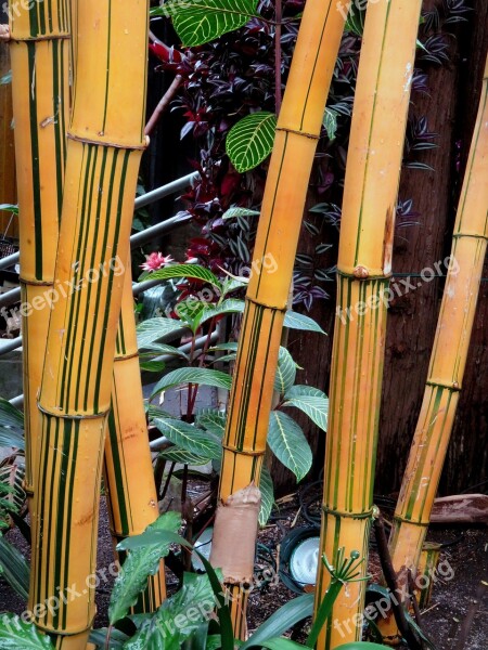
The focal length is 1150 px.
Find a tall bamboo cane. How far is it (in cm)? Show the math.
Location: (130, 450)
Opposite edges: (127, 264), (140, 609)
Size in pixels = sqrt((140 - 127)**2 + (609 - 264)**2) = 345 px
True size ~ 69.5 cm
Depth = focal length * true size / size in pixels = 1150 * 69.5 / 345 = 231.7 cm
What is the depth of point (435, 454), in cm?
295.9
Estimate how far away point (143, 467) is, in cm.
232.3
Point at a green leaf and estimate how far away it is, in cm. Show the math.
Location: (140, 568)
Opposite edges: (110, 622), (174, 512)
Size in pixels = sqrt((174 - 110)**2 + (622 - 512)**2) = 127 px
True size ~ 24.8 cm
Depth = focal length * true size / size in pixels = 1150 * 24.8 / 127 = 224.6 cm
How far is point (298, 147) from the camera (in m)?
2.285
